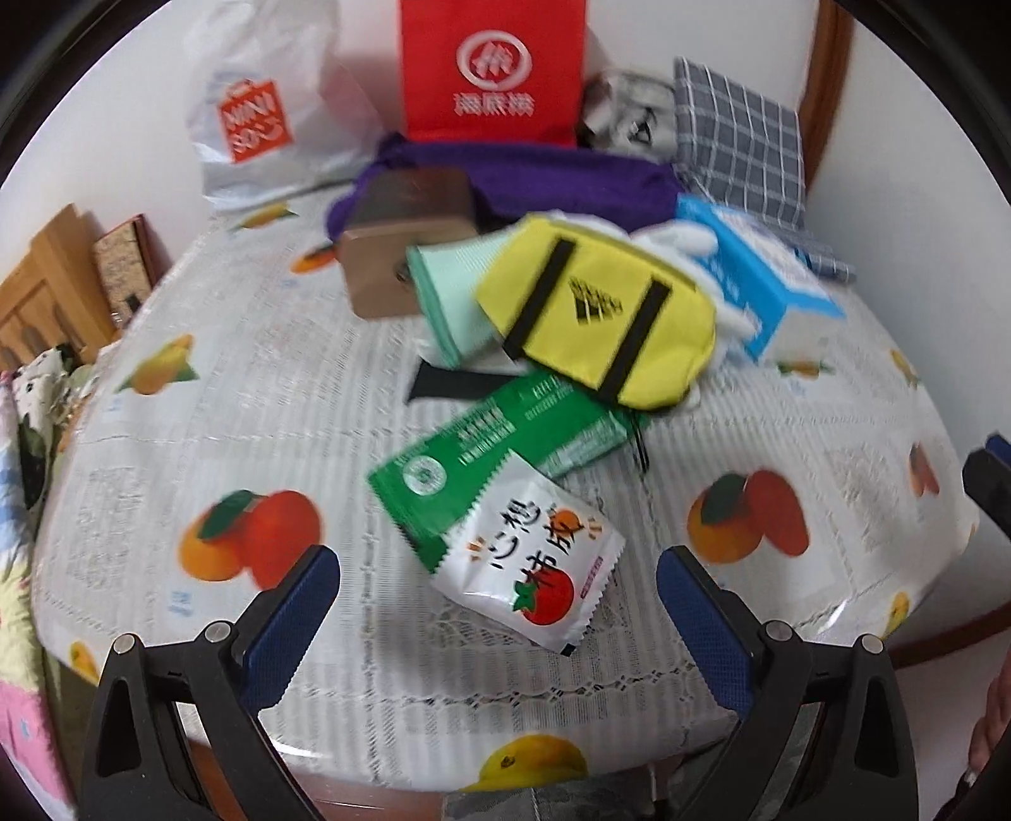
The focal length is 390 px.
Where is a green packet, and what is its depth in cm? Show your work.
Location: (538, 417)
Edges: (398, 525), (587, 395)
Span in the image = sqrt((587 - 398)^2 + (525 - 395)^2) = 229 px
Physical span ≈ 10.2 cm
Distance from the camera = focal length * physical span / span in the image = 390 * 10.2 / 229 = 17.4 cm
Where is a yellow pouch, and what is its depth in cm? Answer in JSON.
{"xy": [581, 303], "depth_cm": 16.4}
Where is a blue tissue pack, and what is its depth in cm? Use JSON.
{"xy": [759, 275], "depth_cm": 20.2}
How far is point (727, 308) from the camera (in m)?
0.178
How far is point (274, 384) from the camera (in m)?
0.198
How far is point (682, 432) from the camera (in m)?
0.192
